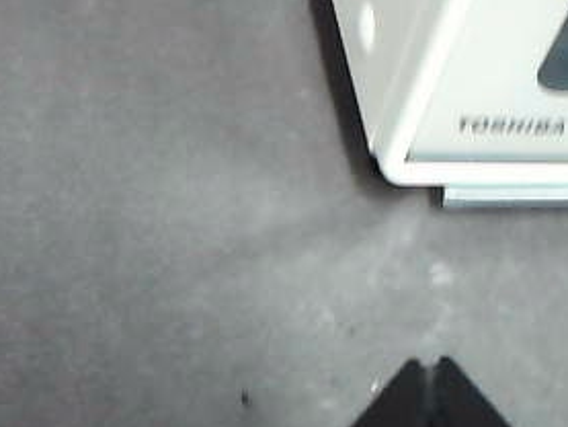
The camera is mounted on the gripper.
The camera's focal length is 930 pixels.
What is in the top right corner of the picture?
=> part of a white Toshiba appliance
How far does the camera sit from the grey table at <25, 177>, in centimeters? Tell me briefly.
=> Roughly 32.9 centimeters from the viewpoint.
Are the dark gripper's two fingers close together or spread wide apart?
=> The two fingers are close together.
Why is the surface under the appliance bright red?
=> The surface isn't bright red; it is grey.
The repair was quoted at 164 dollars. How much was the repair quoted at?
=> 164 dollars
